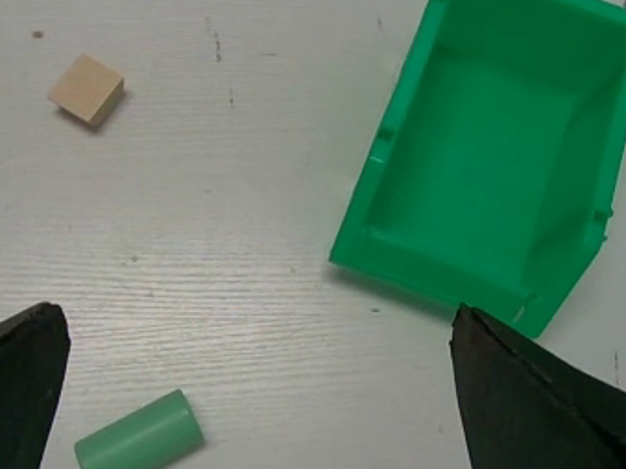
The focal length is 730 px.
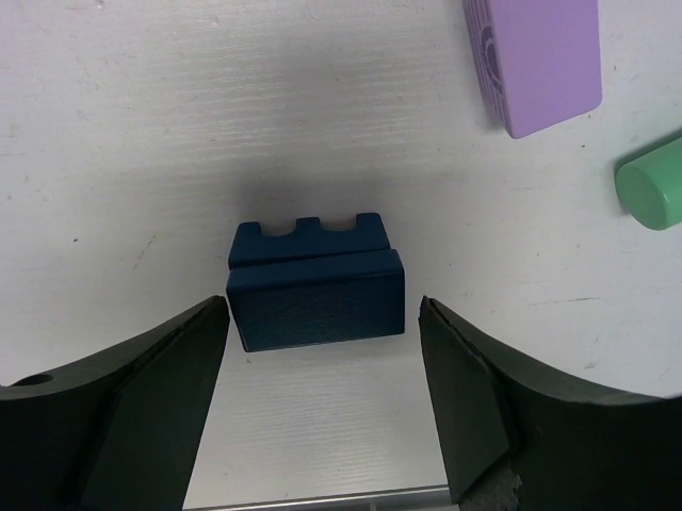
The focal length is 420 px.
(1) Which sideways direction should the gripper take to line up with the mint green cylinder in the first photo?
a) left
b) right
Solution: a
